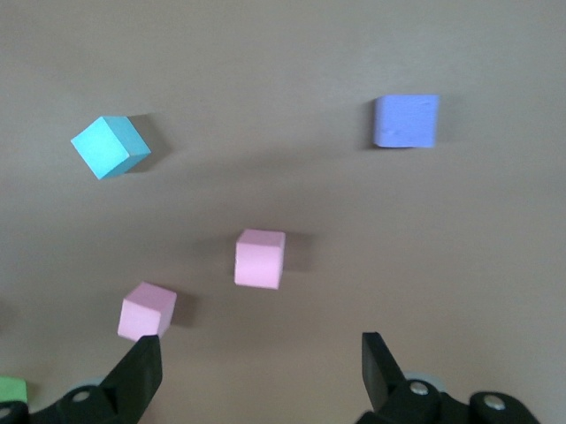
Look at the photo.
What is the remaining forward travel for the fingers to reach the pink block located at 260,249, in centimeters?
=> 29.2 centimeters.
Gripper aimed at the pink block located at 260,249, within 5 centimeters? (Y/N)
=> Y.
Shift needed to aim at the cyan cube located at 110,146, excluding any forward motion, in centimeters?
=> Left by 21.3 centimeters and up by 11.4 centimeters.
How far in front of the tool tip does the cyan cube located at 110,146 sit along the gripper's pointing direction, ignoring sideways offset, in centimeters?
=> 29.6 centimeters.
